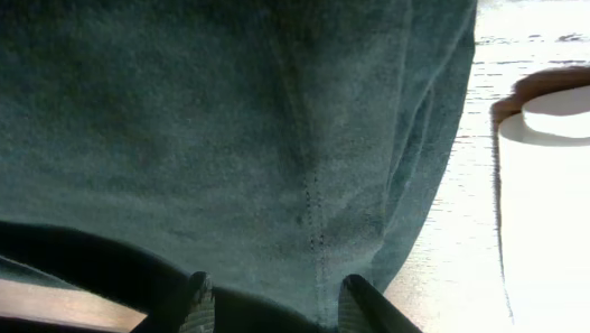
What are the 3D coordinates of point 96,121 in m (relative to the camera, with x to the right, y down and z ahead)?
(-0.053, -0.012, 0.094)

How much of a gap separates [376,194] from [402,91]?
0.035 m

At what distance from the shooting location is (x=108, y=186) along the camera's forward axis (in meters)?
0.113

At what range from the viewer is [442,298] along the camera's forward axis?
191 millimetres

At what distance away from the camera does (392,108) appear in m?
0.084

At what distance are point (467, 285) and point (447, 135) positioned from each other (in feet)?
0.351

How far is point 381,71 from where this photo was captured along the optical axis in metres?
0.076

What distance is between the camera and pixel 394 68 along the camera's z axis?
0.076 metres

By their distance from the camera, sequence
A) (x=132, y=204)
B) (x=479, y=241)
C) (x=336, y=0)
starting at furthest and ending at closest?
(x=479, y=241) → (x=132, y=204) → (x=336, y=0)

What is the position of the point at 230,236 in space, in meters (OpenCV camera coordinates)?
(-0.022, 0.024, 0.124)

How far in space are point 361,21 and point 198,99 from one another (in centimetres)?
4.1

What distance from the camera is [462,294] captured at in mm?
184

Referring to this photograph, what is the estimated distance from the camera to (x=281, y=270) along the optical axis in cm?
13.5

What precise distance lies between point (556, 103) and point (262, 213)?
0.082m

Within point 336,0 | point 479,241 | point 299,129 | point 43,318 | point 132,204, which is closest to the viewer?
point 336,0

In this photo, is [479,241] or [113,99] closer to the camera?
[113,99]

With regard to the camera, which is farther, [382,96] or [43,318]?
[43,318]

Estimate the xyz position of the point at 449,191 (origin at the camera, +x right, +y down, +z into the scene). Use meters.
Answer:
(0.052, 0.008, 0.125)

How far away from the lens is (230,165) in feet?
0.325

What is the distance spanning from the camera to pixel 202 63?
0.078 m

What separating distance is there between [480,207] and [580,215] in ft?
0.088

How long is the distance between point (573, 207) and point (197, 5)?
0.118 m

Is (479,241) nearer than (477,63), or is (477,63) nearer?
(477,63)
